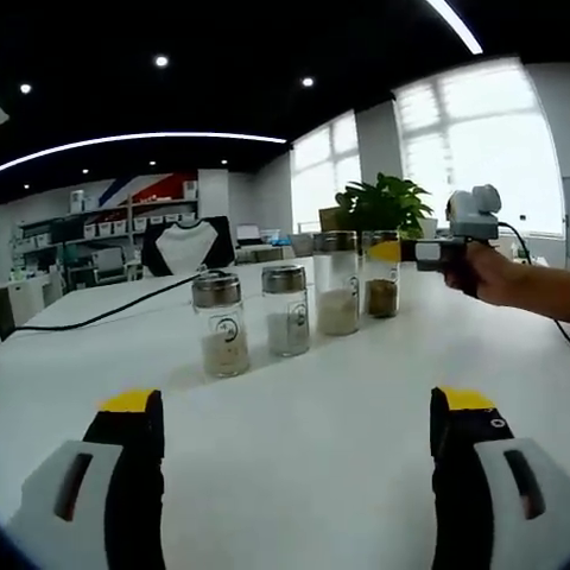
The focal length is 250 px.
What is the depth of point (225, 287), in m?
0.199
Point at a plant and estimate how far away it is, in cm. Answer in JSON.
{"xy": [390, 204], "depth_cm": 85.8}
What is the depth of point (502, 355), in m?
0.185
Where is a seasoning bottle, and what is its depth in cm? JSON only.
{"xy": [284, 282], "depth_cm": 23.5}
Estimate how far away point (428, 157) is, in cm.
211.7
